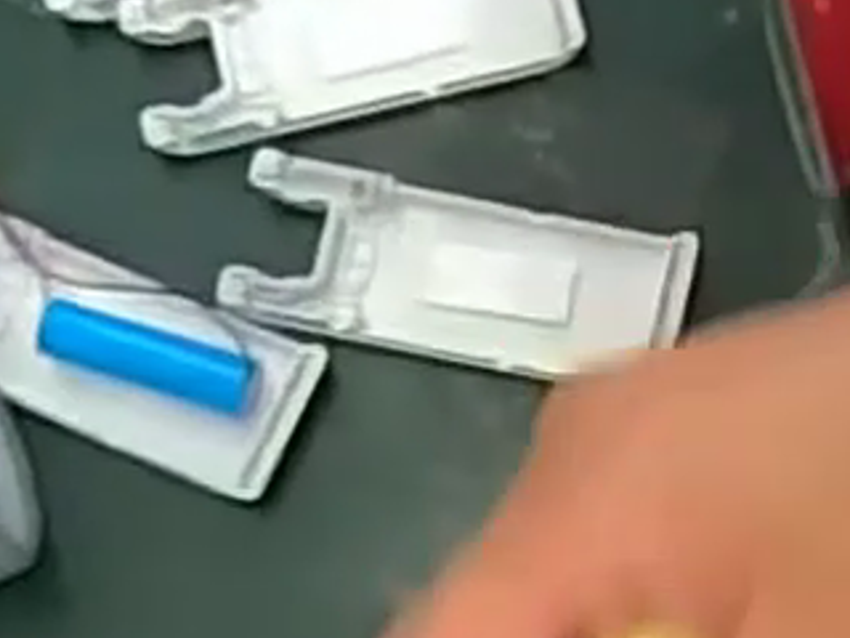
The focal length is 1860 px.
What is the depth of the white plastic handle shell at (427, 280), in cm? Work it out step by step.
Edges: (247, 180), (696, 272)
Actual size ≈ 10.6 cm
Size in pixels = √((696 − 247)² + (272 − 180)²) = 458 px
Depth = focal length × actual size / size in pixels = 1860 × 10.6 / 458 = 43.0 cm
